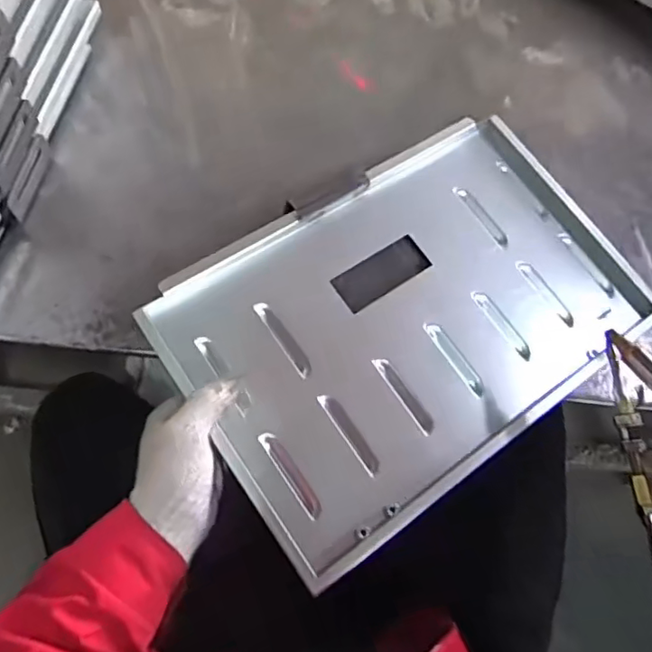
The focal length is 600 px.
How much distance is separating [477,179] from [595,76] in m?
0.232

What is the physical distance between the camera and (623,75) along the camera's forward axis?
2.307 feet

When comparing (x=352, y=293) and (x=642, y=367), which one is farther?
(x=352, y=293)

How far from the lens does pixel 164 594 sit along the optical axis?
0.438m

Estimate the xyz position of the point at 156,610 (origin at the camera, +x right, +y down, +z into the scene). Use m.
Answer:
(-0.123, 0.207, 0.437)

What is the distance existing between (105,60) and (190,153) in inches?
5.98

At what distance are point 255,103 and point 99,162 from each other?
0.172 m

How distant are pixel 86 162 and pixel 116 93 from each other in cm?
8.9

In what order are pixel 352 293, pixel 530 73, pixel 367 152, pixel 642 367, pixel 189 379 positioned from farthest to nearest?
pixel 530 73 → pixel 367 152 → pixel 352 293 → pixel 189 379 → pixel 642 367

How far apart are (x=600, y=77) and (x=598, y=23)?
79 mm

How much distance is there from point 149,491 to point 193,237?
0.250 meters

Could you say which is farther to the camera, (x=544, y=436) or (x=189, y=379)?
(x=544, y=436)

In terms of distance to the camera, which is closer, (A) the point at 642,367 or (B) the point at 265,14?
(A) the point at 642,367

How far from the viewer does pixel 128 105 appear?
624mm

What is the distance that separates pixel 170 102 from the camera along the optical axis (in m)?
0.619

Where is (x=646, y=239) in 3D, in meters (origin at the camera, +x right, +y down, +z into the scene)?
(0.336, -0.091, 0.618)

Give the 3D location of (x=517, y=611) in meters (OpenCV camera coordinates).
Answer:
(0.199, 0.296, 0.616)

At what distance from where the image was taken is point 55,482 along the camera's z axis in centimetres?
68.5

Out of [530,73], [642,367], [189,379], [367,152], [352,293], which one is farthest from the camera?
[530,73]

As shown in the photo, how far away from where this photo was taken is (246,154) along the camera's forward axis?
612 millimetres

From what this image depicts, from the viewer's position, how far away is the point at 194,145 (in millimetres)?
606

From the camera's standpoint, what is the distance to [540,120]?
0.655 metres

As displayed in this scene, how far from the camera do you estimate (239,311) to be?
1.724 feet
